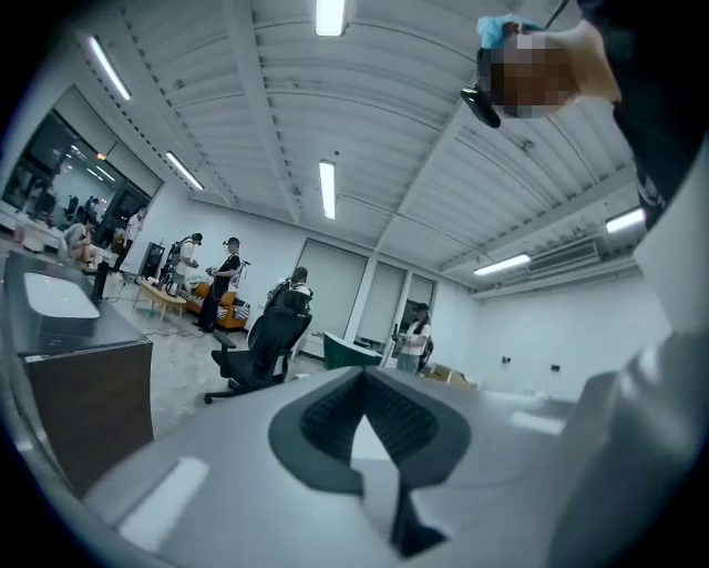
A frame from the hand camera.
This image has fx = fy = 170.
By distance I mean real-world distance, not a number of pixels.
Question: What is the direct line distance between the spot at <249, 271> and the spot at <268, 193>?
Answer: 1.70 m

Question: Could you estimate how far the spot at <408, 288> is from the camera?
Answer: 3.78 m

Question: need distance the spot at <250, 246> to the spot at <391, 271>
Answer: 3.33 m

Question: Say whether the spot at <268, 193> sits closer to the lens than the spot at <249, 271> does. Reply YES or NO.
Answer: YES

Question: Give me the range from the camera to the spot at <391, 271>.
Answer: 3.88 m

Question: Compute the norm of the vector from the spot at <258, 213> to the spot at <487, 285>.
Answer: 5.80 m

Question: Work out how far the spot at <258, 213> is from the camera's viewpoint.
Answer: 3.34 m

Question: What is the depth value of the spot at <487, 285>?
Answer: 3.56 m

